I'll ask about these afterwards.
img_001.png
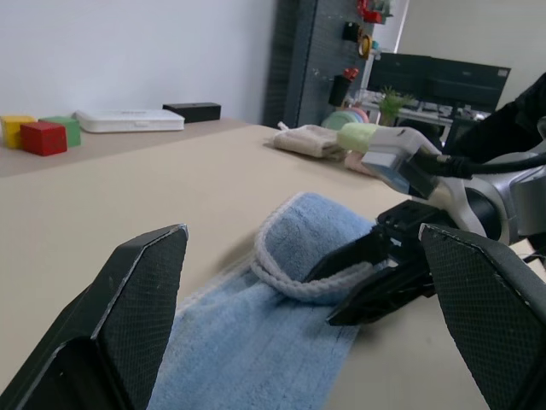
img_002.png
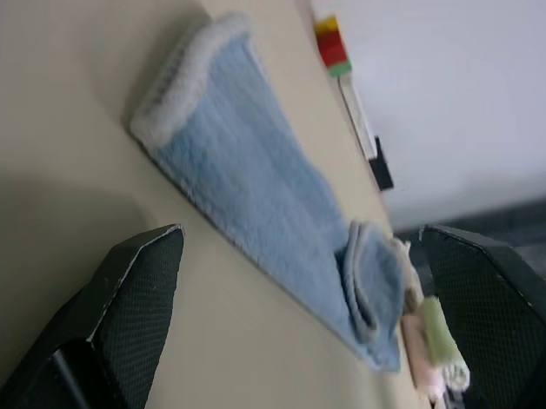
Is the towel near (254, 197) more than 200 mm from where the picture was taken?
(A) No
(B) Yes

(A) No

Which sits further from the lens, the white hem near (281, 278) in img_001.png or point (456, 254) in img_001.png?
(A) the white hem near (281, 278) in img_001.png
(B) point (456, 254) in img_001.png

(A) the white hem near (281, 278) in img_001.png

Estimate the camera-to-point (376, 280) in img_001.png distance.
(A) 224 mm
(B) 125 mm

(A) 224 mm

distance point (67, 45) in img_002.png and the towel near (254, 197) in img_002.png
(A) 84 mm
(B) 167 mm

(A) 84 mm

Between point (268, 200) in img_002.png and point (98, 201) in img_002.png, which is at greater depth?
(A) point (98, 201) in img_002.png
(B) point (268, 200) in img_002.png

(B) point (268, 200) in img_002.png

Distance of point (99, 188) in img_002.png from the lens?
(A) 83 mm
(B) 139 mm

(A) 83 mm

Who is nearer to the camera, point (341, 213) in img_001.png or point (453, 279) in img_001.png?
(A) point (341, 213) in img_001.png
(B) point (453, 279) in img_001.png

(B) point (453, 279) in img_001.png

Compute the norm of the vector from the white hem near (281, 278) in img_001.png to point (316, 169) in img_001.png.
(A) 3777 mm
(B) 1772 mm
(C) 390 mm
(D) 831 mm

(C) 390 mm

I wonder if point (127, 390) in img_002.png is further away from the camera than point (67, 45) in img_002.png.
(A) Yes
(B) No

(B) No

